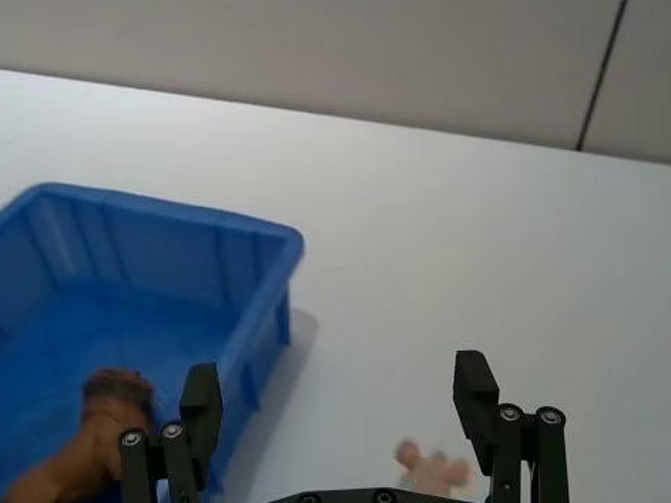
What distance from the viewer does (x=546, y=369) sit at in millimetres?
329

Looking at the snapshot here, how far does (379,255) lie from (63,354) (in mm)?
213

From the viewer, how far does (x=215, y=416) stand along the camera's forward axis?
0.530 feet

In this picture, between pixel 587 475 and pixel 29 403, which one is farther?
pixel 29 403

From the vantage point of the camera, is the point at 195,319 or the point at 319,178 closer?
the point at 195,319

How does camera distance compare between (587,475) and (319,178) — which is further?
(319,178)

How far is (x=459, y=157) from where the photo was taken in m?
0.492

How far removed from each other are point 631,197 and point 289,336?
0.985 ft

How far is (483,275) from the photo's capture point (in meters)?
0.386

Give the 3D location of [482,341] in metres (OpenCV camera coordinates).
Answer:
(0.089, 0.054, 0.344)

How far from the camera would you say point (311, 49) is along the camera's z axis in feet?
1.711

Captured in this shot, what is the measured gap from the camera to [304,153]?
50.0cm

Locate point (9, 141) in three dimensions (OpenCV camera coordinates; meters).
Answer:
(-0.307, -0.103, 0.514)

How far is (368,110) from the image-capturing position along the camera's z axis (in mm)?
545

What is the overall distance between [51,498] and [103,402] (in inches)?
1.72

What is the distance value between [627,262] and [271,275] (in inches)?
10.31

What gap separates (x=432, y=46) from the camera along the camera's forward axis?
0.487m

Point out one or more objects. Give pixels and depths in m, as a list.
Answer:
- pig [433, 469]: 0.237 m
- brown doll [66, 475]: 0.241 m
